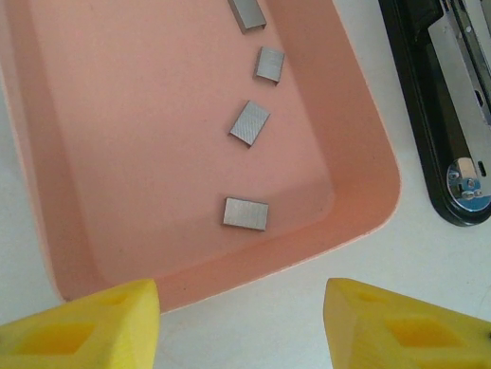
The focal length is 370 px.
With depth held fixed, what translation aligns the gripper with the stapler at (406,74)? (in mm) right 92 millimetres; up 25 millimetres
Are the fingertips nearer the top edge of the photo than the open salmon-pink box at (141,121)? no
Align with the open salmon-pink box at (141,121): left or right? left
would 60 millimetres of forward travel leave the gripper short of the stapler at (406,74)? yes
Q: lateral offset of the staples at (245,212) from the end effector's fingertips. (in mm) right 2 millimetres
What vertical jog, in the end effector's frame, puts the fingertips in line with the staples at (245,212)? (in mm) down 22 millimetres
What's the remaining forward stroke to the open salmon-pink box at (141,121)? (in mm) 93 millimetres
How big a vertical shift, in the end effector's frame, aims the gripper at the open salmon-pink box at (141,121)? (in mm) up 13 millimetres
